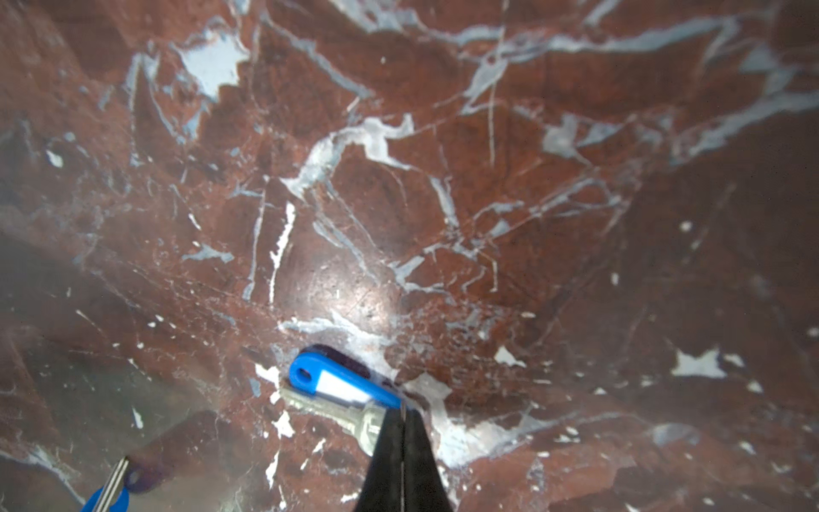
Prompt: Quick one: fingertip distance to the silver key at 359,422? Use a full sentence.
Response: The gap between the jaw tips and the silver key at 359,422 is about 0.017 m.

